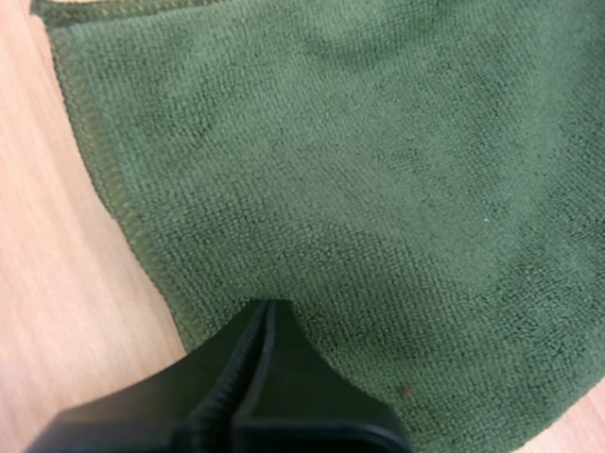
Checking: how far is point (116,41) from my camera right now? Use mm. 120
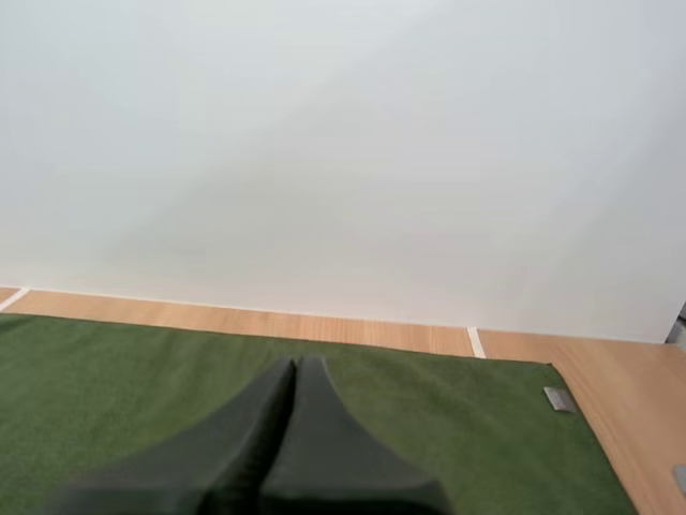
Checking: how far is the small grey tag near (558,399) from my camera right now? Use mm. 461
